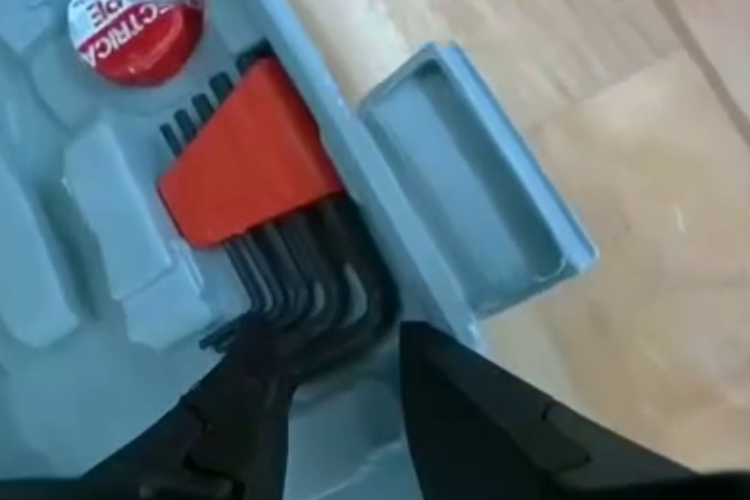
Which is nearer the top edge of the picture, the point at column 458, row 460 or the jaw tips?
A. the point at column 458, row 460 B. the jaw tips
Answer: B.
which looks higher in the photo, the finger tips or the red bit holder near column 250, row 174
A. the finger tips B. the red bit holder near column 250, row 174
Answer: B.
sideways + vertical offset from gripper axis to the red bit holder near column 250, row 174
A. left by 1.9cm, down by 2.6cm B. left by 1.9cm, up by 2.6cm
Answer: B.
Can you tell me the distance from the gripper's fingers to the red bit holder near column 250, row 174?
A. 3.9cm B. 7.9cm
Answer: A.
